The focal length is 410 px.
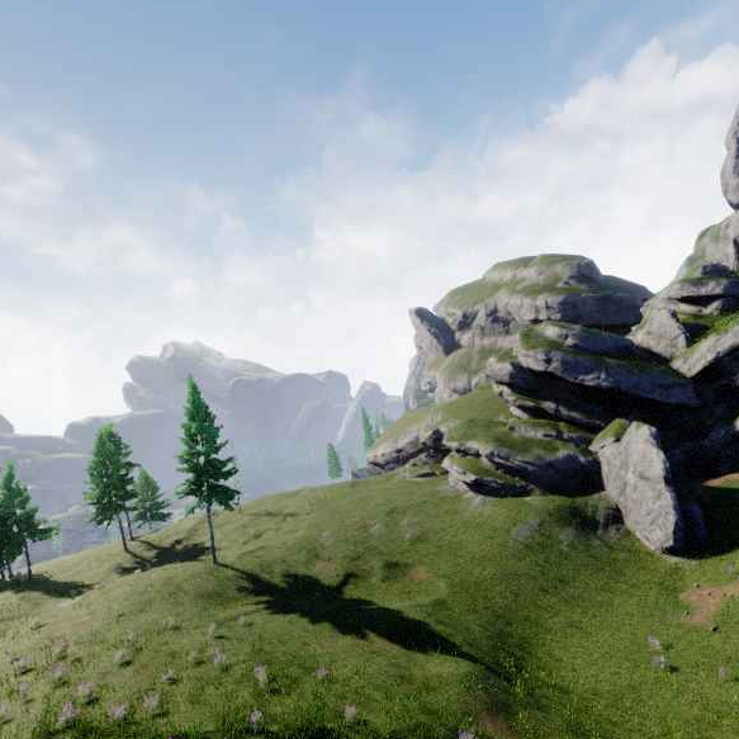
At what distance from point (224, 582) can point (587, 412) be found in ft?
115

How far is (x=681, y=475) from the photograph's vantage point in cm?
3378

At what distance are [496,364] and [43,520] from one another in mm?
47861

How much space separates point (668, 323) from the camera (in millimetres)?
37578

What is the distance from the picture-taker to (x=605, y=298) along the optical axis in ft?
195

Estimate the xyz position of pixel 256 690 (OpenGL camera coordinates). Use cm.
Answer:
(-493, -1412, -1762)

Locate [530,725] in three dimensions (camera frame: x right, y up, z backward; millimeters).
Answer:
(6771, -14948, -16554)

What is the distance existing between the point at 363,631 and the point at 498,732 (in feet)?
31.9

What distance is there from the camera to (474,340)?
73.2 meters

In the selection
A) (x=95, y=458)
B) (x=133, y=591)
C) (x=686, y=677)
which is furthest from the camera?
(x=95, y=458)

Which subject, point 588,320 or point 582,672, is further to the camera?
point 588,320

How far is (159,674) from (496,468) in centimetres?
3029

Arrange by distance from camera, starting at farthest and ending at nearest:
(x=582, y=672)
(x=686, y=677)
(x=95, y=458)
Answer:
(x=95, y=458), (x=582, y=672), (x=686, y=677)

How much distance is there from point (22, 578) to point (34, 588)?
3.33 m

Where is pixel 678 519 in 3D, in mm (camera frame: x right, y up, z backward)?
(20925, -10133, -26787)

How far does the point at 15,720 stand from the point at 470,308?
71.3 metres

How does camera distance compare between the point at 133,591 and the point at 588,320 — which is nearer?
the point at 133,591

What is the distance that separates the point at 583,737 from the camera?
16.2m

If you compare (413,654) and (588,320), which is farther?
(588,320)

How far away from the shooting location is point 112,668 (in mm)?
19785

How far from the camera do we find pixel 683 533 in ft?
88.5

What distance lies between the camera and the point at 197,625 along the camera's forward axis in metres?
23.8

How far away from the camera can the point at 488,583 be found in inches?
1100
